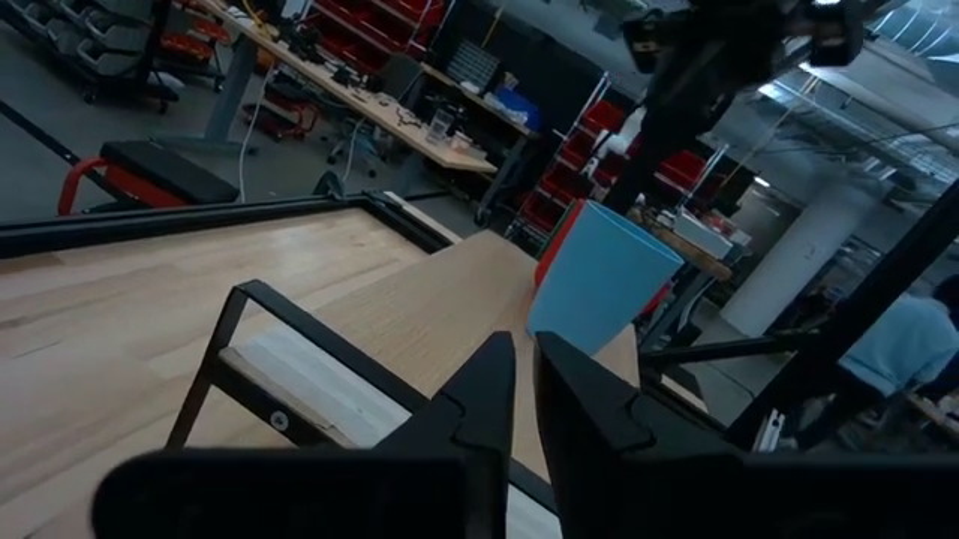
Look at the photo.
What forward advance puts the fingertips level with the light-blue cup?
8.1 inches.
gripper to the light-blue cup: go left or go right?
Right.
